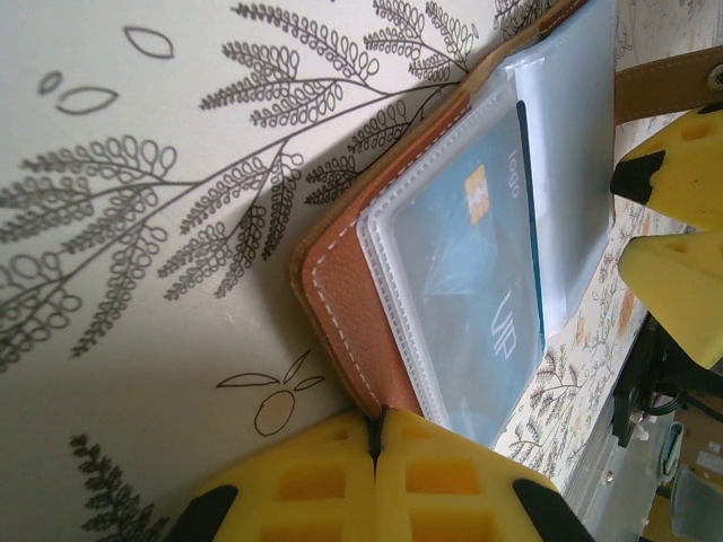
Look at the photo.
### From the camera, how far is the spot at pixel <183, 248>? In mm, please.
59mm

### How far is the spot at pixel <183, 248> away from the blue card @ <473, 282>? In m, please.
0.064m

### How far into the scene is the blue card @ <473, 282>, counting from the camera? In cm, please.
10.0cm

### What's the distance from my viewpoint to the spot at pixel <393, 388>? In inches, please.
3.4in

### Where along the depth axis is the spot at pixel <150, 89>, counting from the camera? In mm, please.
52mm

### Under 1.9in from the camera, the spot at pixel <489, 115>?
no

